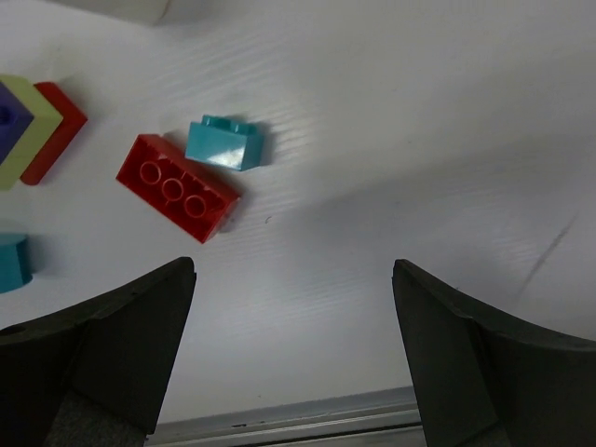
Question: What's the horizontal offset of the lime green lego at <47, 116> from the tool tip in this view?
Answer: 13.8 centimeters to the left

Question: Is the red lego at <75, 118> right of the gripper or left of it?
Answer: Left

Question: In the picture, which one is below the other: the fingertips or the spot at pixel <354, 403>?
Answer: The spot at pixel <354, 403>

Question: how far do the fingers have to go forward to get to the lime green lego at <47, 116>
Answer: About 9.0 centimeters

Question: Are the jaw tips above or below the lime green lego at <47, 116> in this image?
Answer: Below

